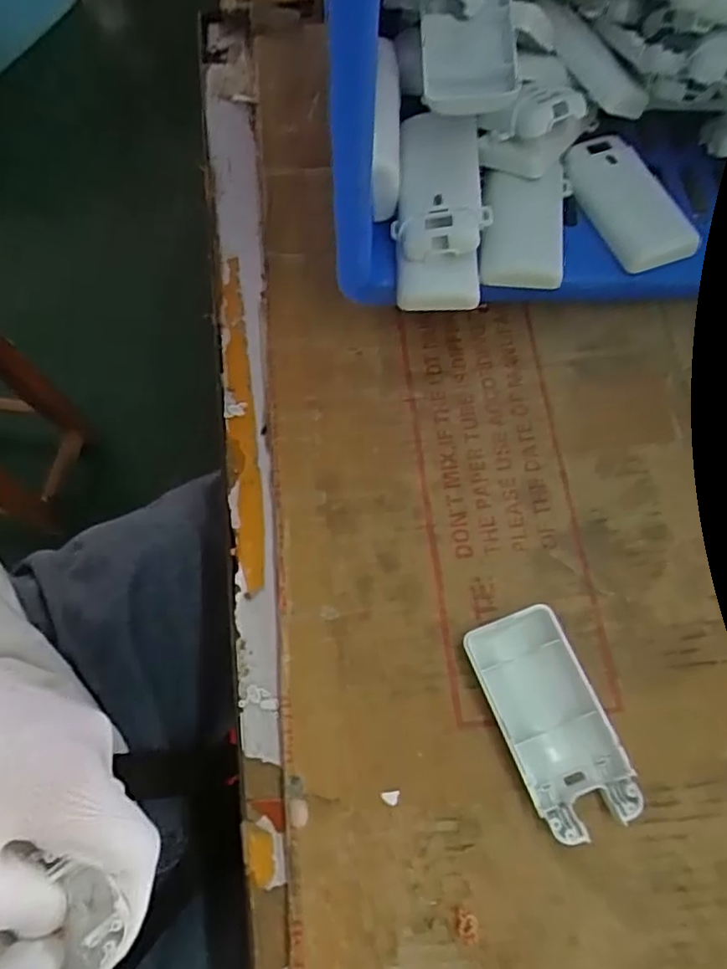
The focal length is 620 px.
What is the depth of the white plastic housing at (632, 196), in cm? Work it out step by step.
Edge pixels: (583, 140), (671, 264)
Physical size ≈ 8.6 cm
Size in the image = sqrt((671 - 583)^2 + (264 - 140)^2) = 152 px
Depth = focal length * physical size / size in the image = 620 * 8.6 / 152 = 35.1 cm
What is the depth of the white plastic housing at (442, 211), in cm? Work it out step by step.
Edge pixels: (436, 114), (436, 311)
Physical size ≈ 10.5 cm
Size in the image = 311 - 114 = 197 px
Depth = focal length * physical size / size in the image = 620 * 10.5 / 197 = 33.0 cm
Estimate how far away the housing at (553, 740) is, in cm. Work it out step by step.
Edge pixels: (481, 625), (589, 841)
Physical size ≈ 11.1 cm
Size in the image = sqrt((589 - 481)^2 + (841 - 625)^2) = 241 px
Depth = focal length * physical size / size in the image = 620 * 11.1 / 241 = 28.6 cm
